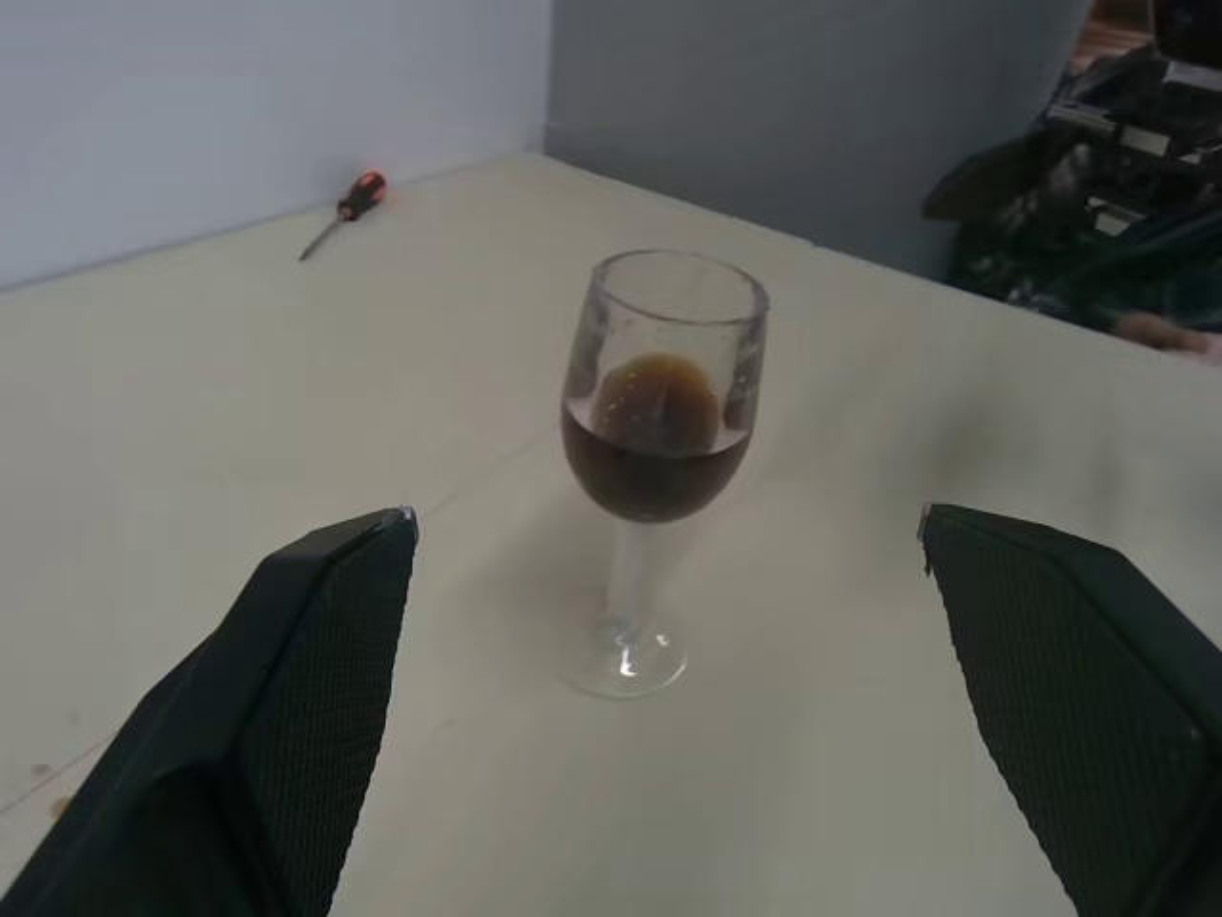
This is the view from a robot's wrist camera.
the dark brown drink span across (meters):
0.058
